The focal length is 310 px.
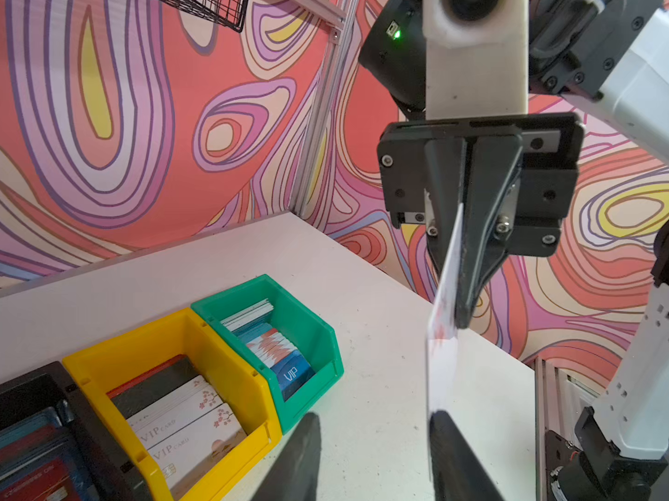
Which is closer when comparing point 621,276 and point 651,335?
point 651,335

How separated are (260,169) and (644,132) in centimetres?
69.9

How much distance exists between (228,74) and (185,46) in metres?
0.087

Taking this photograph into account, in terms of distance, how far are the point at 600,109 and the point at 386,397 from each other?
423 millimetres

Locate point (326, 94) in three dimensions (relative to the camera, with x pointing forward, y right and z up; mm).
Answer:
(796, -13, 368)

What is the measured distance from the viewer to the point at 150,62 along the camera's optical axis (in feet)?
1.620

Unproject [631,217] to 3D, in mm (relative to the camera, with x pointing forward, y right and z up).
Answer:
(503, 546, 57)

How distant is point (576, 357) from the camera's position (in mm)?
614

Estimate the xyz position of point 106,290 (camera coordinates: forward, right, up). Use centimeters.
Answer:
(50.3, -32.8, -5.6)

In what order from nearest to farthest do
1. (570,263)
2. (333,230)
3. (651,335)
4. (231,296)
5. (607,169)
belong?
(651,335), (231,296), (607,169), (570,263), (333,230)

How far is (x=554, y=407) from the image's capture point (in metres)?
0.540

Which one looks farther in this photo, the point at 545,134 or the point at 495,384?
the point at 495,384

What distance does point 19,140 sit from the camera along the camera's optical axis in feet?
1.411

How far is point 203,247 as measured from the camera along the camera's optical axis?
64.9 cm

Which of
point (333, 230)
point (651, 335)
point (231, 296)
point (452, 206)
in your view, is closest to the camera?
point (452, 206)

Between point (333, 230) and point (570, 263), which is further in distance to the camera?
point (333, 230)

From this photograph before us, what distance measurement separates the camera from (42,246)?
49.8 cm

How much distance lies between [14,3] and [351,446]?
595mm

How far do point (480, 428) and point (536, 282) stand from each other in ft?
1.089

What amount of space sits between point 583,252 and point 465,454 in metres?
0.678

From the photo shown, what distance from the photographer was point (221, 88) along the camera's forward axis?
0.599 m

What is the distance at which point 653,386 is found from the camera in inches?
11.28

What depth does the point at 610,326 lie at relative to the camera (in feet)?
1.849
